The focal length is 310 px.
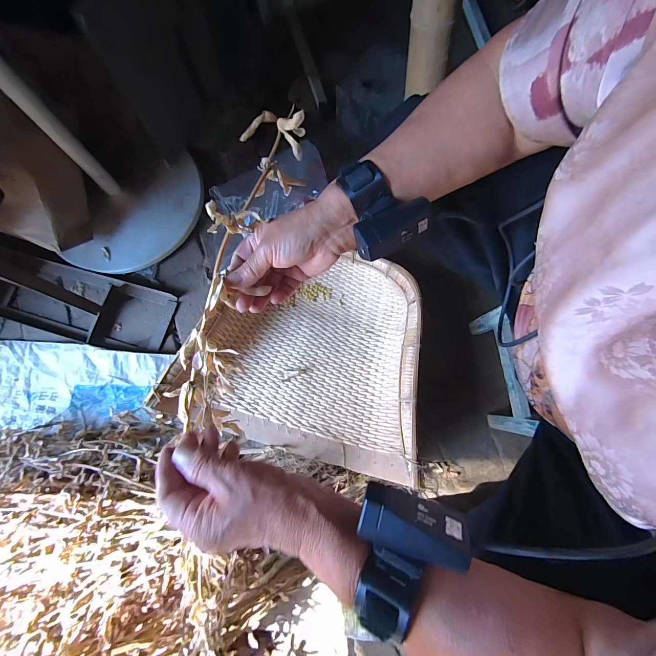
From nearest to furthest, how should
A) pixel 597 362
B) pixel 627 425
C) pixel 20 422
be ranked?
1. pixel 627 425
2. pixel 597 362
3. pixel 20 422

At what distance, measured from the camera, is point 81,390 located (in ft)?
2.269

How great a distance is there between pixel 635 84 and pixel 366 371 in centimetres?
53.8

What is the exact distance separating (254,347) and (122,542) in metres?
0.399

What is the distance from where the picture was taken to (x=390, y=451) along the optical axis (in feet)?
1.756

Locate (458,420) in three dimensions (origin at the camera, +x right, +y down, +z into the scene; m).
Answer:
(0.290, 0.207, 0.685)

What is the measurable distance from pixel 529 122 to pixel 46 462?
87.7cm

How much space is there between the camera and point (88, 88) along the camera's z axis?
2.206 feet

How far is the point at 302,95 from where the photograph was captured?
0.813 m

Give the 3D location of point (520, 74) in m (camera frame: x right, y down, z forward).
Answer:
(0.146, -0.192, 0.232)

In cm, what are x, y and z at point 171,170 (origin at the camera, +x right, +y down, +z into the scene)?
(-38.8, -38.9, 75.9)

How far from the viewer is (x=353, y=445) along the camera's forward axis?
575 millimetres

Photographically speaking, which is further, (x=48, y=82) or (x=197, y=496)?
(x=48, y=82)

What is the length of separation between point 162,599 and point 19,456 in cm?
39.3

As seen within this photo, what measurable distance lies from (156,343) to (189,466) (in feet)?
1.900

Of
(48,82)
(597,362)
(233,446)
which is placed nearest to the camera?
(597,362)

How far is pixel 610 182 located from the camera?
0.638 ft

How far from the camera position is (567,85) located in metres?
0.210

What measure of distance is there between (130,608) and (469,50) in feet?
4.980

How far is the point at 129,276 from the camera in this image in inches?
29.74

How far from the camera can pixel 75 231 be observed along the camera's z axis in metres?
0.702

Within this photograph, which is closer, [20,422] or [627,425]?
[627,425]

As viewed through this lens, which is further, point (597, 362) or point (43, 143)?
point (43, 143)
